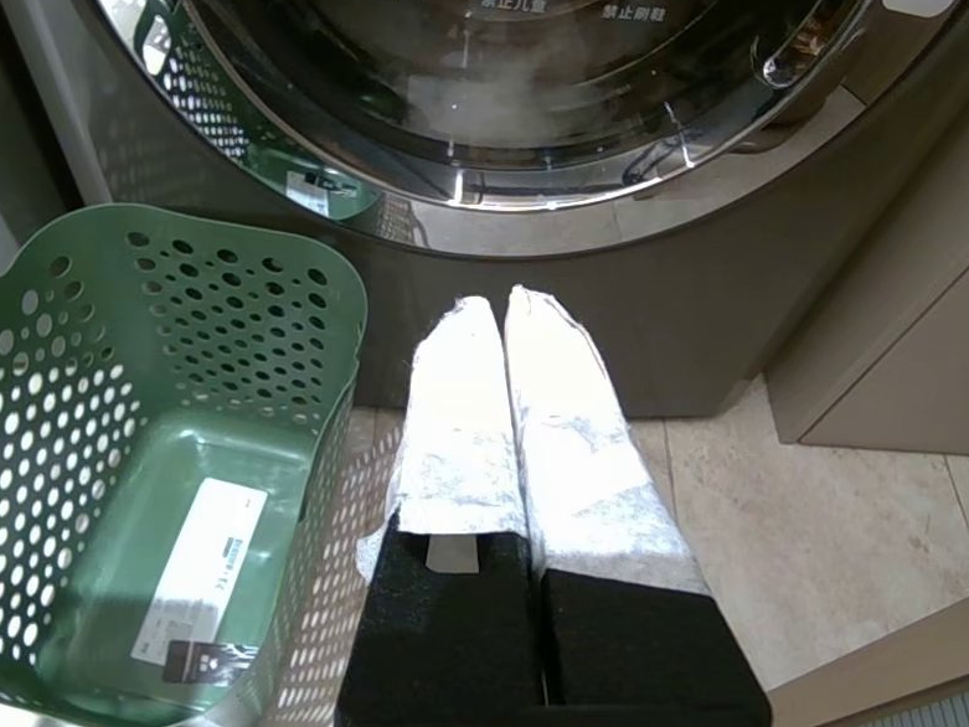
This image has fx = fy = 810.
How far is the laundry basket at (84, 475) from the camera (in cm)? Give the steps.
Real size: about 43.3 cm
Edge pixels: (38, 714), (137, 205)
Size in the image = sqrt((137 - 38)^2 + (714 - 205)^2) = 519 px
Depth = focal length * real size / size in the image = 810 * 43.3 / 519 = 67.6 cm
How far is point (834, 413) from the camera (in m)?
0.825
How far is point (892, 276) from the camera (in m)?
0.687
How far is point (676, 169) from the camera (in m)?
0.560
